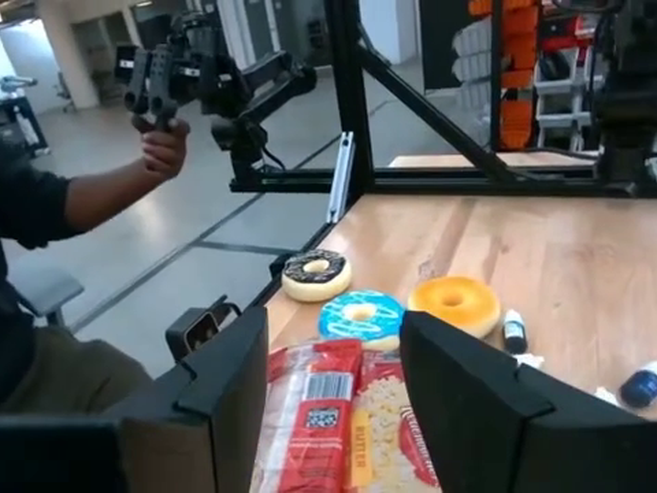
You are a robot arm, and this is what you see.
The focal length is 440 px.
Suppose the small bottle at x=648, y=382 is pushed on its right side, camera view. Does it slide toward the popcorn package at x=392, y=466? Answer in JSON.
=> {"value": "yes"}
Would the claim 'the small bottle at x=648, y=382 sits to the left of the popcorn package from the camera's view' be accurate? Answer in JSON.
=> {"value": "no"}
